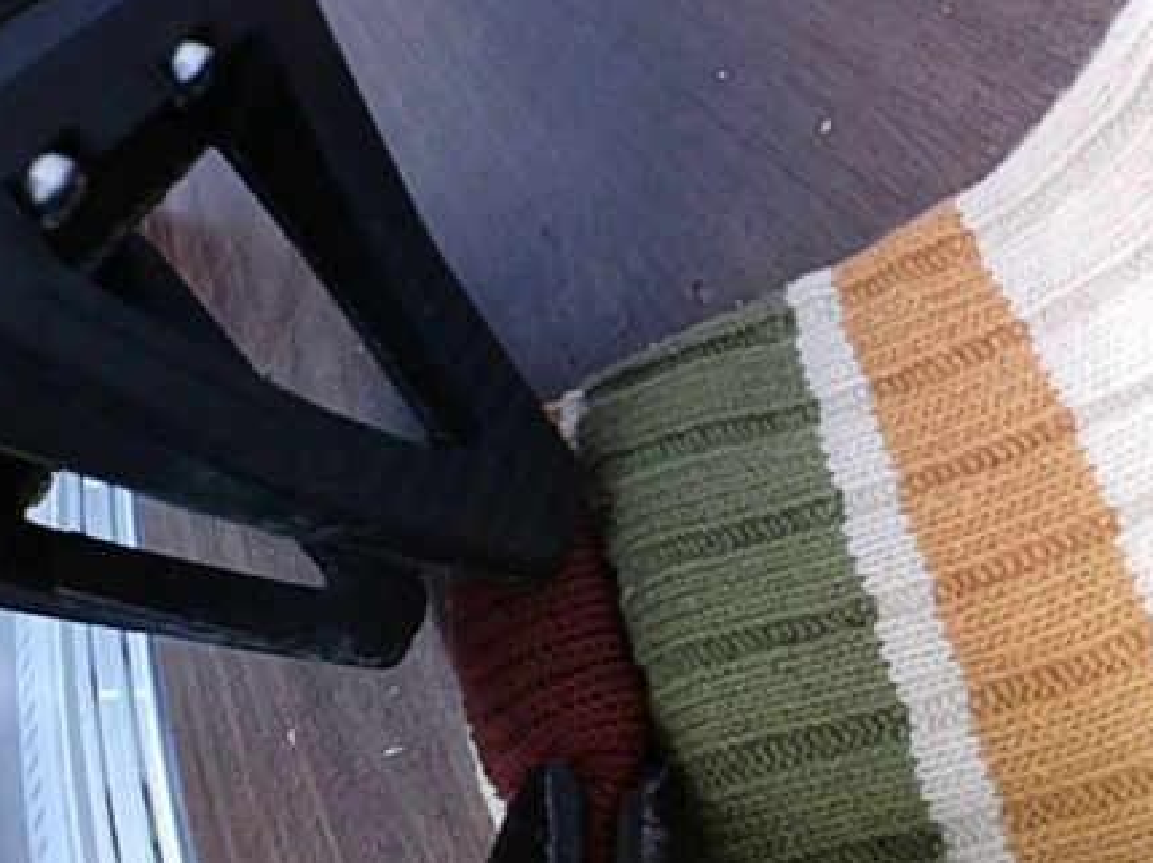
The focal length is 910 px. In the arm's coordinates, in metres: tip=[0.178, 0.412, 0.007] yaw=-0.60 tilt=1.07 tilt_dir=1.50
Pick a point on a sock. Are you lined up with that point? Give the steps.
Sock: at (1017, 534)
Spot straight below the gripper: (643, 798)
Gap right in the image ≈ 0.048 m
Gap up in the image ≈ 0.023 m
Image right, in the arm's axes = (cos(yaw), sin(yaw)) = (cos(-0.60), sin(-0.60)) = (0.825, -0.565)
Image up, in the arm's axes = (-sin(yaw), cos(yaw)) = (0.565, 0.825)
Move = gap right × image right + gap up × image up = 0.048 × (0.825, -0.565) + 0.023 × (0.565, 0.825) = (0.053, -0.008) m
Goal = tip + move = (0.178, 0.412) + (0.053, -0.008) = (0.231, 0.404) m
Distance to move = √(0.053² + (-0.008)²) = 0.054 m
Lined up (within 0.02 m)? 0.054 ≥ 0.02, so no
